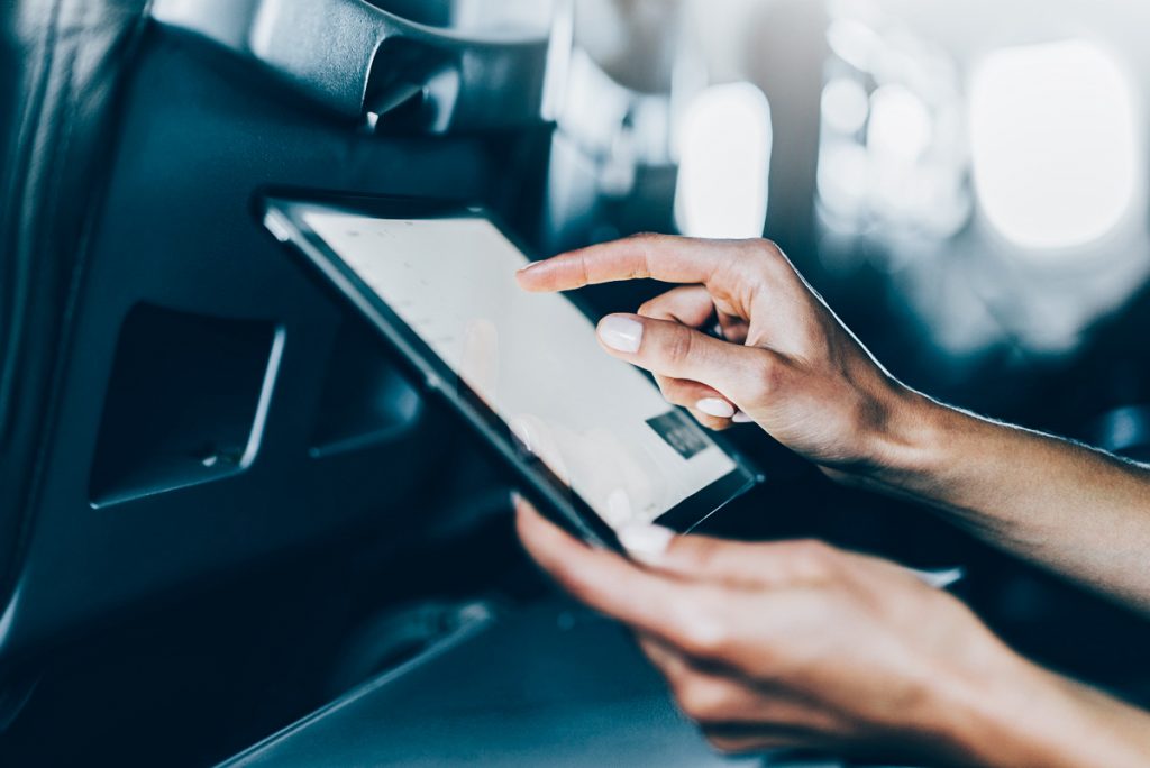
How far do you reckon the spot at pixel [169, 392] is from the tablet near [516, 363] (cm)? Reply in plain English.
Roughly 14cm in a straight line.
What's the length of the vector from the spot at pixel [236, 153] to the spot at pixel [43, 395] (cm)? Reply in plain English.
About 12cm, straight-line.
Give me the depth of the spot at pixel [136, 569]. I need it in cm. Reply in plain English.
Estimated at 42cm.
